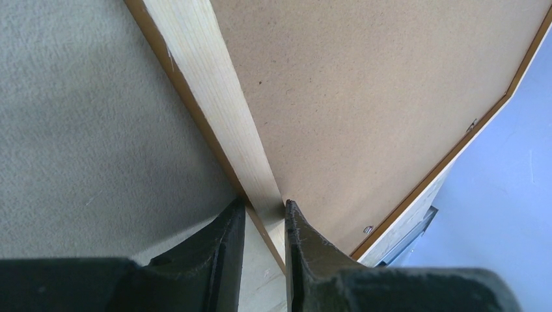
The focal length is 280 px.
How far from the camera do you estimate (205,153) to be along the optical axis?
11.7cm

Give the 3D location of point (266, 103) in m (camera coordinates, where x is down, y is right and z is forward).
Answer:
(-0.024, -0.006, 0.119)

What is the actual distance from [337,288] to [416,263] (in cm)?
84.0

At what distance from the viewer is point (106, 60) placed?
0.252ft

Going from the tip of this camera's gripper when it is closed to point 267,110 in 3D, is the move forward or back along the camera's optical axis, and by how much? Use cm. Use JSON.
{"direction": "back", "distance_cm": 2.7}

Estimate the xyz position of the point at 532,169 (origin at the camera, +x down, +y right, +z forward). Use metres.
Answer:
(0.019, 0.432, 0.475)

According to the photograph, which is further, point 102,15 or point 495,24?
point 495,24

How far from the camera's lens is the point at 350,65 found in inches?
5.53

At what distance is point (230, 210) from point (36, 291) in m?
0.090

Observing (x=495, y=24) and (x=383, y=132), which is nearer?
(x=383, y=132)

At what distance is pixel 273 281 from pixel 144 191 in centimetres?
16.9

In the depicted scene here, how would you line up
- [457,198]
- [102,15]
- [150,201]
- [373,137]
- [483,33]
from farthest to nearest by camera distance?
[457,198], [483,33], [373,137], [150,201], [102,15]

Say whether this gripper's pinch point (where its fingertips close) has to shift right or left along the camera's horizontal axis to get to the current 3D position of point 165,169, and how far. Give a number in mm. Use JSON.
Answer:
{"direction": "left", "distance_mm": 36}

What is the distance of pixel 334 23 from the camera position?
4.68 inches

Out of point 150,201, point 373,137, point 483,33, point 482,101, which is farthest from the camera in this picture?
point 482,101

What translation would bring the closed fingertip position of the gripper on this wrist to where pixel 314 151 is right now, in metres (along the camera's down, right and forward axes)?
(-0.029, 0.028, 0.012)

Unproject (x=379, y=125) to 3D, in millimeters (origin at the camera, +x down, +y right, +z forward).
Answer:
(-23, 71, 198)

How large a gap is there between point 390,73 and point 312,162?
73 mm

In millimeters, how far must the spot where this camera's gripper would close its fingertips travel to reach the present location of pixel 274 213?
11

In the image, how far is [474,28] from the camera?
21.7cm

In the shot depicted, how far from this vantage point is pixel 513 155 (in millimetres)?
489

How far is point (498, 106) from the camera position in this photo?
40.9 centimetres

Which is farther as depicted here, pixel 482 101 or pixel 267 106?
pixel 482 101

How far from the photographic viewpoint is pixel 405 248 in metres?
0.640

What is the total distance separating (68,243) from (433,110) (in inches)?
10.88

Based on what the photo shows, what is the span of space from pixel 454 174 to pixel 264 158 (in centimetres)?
59.1

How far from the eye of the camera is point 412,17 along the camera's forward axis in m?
0.152
